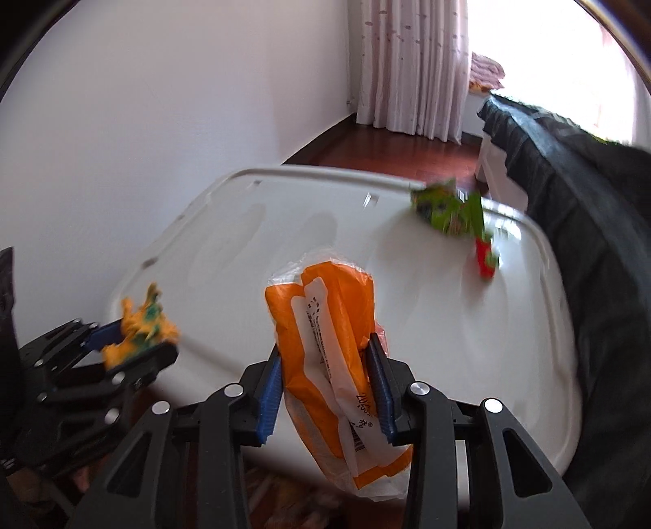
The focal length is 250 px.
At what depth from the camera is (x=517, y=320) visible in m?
0.23

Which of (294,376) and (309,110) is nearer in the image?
(294,376)

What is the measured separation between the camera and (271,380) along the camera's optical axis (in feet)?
0.28

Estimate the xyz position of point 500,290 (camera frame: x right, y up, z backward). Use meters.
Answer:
(0.218, -0.010, -0.261)

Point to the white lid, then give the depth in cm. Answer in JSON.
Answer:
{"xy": [334, 227], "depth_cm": 34.6}

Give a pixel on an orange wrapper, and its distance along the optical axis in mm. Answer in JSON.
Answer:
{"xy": [325, 346], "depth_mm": 97}

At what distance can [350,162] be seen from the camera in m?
1.29

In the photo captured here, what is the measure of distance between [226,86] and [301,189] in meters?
0.59

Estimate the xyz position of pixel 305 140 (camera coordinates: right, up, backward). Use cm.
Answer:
(-11.9, 77.3, -120.5)

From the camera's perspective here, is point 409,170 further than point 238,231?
Yes

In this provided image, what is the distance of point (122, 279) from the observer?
0.980 feet

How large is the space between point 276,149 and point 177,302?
964mm

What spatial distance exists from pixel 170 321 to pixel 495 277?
0.41 meters

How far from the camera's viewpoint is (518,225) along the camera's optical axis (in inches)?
13.24

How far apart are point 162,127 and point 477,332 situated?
2.635 feet

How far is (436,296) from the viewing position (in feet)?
0.87

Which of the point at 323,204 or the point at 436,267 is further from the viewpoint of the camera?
the point at 323,204

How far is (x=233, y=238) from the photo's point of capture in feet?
1.13

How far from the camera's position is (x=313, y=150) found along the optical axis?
1293 millimetres
